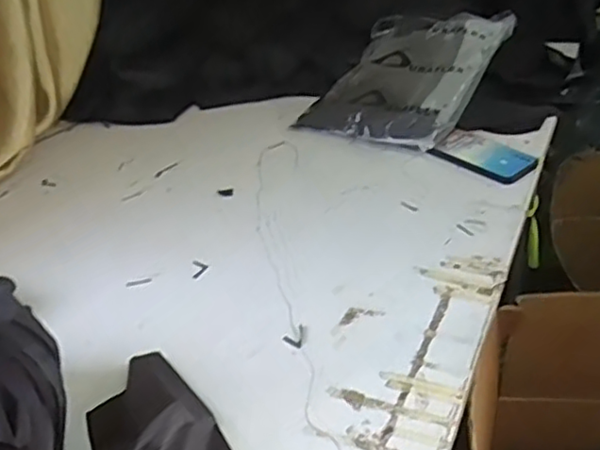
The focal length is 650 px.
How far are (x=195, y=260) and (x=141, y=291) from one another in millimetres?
78

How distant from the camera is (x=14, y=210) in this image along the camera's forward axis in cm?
94.5

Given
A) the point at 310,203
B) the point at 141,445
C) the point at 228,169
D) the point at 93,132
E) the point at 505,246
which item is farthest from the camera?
the point at 93,132

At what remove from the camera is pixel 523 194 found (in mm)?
857

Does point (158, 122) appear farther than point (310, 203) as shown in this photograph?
Yes

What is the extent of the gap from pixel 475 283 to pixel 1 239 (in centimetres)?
61.1

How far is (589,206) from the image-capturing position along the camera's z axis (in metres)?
1.44

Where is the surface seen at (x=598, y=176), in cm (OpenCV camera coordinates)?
(65.9, -10.7, 139.5)

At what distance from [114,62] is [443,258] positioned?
736mm

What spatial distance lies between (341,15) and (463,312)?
77.6 centimetres

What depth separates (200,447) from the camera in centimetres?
56.6

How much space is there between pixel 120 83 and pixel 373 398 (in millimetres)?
816

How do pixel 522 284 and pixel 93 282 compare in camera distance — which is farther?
pixel 522 284

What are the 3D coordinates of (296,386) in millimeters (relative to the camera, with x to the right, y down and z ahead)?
(-3, 159, 633)

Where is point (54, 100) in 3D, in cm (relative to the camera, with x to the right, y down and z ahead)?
(-41.0, -20.8, 111.8)

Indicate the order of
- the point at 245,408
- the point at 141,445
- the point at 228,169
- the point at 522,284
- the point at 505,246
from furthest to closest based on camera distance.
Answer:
the point at 522,284, the point at 228,169, the point at 505,246, the point at 245,408, the point at 141,445

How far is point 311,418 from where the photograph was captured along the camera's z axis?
600 mm

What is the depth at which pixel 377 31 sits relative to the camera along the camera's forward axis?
3.865 ft

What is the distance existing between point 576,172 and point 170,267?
3.217 feet

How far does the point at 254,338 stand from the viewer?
27.28 inches

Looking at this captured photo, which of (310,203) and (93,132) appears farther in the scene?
(93,132)

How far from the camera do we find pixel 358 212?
0.87 metres

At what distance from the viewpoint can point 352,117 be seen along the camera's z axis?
104.1 centimetres
